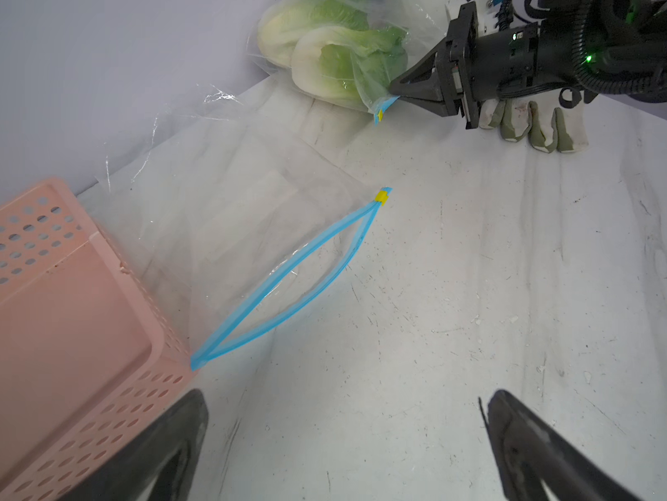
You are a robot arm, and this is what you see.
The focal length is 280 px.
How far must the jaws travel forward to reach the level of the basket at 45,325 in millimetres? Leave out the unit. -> 178
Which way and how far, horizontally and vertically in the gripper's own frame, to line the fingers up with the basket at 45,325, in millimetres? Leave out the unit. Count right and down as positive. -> -340, 125
